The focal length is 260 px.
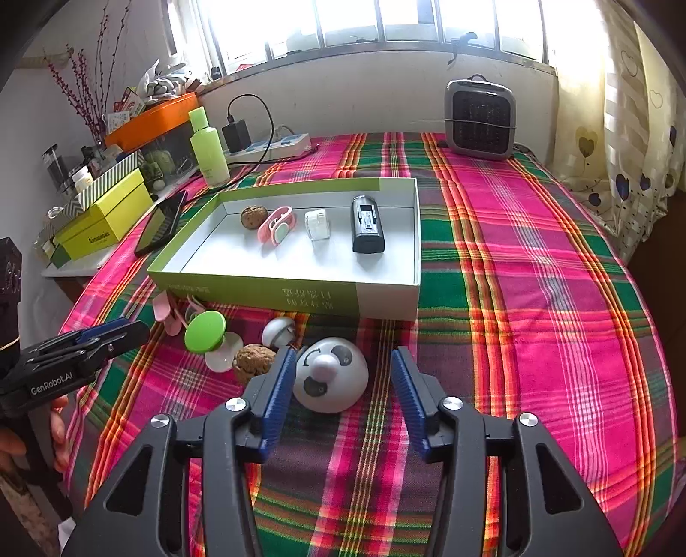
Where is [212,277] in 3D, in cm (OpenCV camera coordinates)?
(-9.5, -0.7, 18.1)

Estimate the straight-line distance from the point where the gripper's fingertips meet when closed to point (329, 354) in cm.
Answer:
1.4

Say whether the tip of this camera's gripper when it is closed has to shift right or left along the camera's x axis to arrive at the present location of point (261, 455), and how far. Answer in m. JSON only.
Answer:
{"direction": "left", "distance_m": 0.024}

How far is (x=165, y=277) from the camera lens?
7.85 inches

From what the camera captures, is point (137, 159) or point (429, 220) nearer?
point (429, 220)

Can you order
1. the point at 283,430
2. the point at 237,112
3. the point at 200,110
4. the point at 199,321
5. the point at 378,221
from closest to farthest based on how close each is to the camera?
1. the point at 283,430
2. the point at 199,321
3. the point at 378,221
4. the point at 200,110
5. the point at 237,112

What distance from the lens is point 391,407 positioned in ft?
0.442

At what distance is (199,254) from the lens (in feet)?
0.870

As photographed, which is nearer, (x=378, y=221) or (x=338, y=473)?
(x=338, y=473)

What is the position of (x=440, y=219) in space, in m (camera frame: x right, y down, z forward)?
(0.100, -0.068, 0.243)

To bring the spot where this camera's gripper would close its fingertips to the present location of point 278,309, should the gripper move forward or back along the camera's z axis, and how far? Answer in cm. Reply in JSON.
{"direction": "forward", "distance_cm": 6.2}

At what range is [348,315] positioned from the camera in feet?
0.589

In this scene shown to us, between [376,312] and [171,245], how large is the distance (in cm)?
21.7

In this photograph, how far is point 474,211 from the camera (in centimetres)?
24.4

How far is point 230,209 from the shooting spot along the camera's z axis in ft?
1.014

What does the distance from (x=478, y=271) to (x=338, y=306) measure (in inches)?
4.52

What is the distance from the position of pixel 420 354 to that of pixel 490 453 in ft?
0.307

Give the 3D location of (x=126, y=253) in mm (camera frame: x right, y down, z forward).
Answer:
(-352, -56, 326)

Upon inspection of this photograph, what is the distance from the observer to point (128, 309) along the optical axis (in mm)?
229

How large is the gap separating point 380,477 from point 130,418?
190 millimetres

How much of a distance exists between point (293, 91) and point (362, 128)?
19.9 centimetres

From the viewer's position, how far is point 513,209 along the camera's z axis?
9.52 inches

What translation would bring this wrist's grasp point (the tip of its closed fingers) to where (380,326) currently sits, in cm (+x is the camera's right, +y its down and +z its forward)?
(2.5, -1.1, 4.2)

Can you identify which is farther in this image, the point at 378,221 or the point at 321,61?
the point at 321,61

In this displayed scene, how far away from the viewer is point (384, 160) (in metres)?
0.371

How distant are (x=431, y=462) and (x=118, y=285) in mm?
395

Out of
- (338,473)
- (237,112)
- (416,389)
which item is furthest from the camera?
(237,112)
